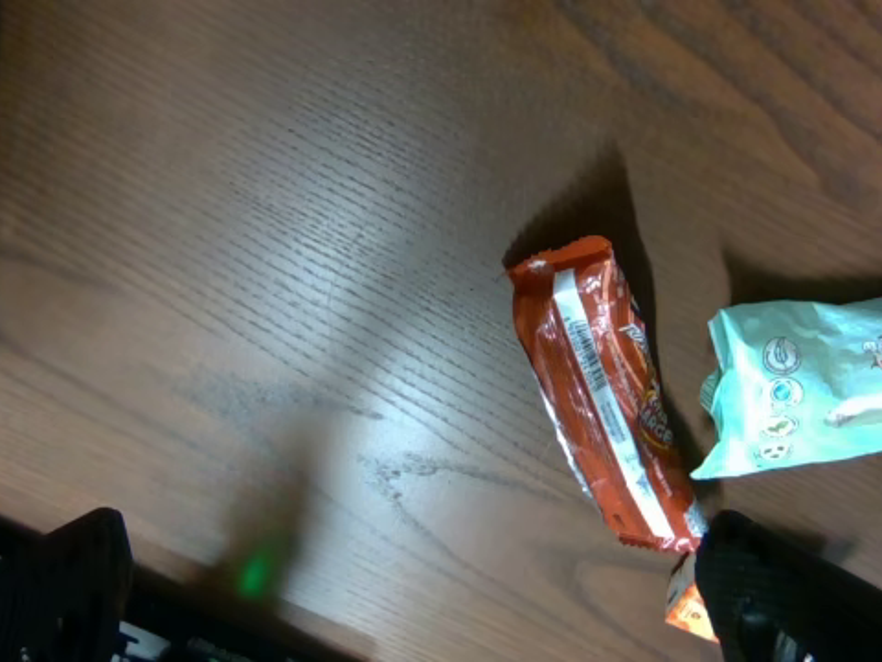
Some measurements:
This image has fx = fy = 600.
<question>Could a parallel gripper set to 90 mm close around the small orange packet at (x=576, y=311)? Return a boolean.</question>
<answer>true</answer>
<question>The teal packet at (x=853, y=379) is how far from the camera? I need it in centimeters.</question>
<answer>21.4 cm</answer>
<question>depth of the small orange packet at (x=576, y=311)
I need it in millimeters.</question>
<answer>232 mm</answer>
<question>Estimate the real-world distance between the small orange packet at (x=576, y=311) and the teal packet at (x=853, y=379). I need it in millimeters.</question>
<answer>101 mm</answer>
